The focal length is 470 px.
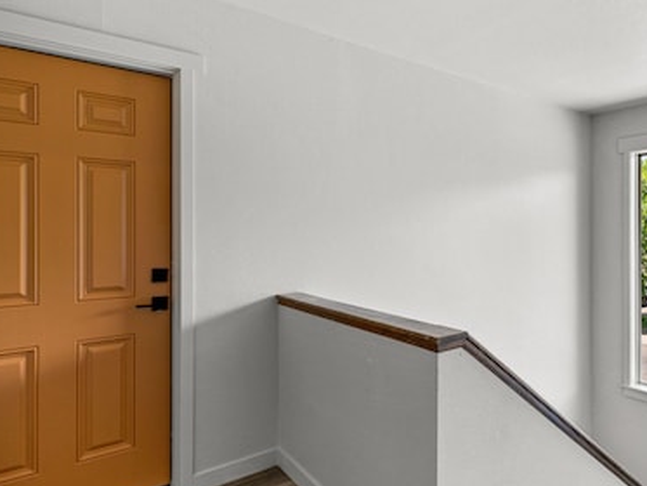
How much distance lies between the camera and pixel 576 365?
3.81 meters

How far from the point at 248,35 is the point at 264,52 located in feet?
0.33

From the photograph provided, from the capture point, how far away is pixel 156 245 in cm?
214

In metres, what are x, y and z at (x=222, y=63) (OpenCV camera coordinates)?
(-0.44, -0.82, 2.21)

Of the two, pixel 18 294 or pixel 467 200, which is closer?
pixel 18 294

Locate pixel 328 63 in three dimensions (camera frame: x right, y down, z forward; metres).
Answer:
(0.04, -0.95, 2.49)

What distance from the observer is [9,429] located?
75.3 inches

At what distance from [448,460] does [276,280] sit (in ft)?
4.03

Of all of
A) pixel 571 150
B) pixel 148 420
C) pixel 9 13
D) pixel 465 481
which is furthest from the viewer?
pixel 571 150

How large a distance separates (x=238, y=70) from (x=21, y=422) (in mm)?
1646

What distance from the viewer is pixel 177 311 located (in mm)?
2128

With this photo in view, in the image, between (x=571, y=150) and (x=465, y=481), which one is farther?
(x=571, y=150)

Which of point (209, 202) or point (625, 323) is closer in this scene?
point (209, 202)

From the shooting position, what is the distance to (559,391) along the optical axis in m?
3.69

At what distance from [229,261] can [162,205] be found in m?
0.37

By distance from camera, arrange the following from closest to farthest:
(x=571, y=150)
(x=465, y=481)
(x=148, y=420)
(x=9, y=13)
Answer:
1. (x=465, y=481)
2. (x=9, y=13)
3. (x=148, y=420)
4. (x=571, y=150)

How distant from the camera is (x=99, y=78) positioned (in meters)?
2.02

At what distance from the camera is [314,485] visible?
2.00 meters

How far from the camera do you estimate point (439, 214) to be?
116 inches

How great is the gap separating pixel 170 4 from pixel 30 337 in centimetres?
143

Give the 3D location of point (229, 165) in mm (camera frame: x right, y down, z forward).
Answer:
(-407, -354, 2218)

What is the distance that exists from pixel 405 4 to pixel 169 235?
4.86ft

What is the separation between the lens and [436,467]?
4.44ft
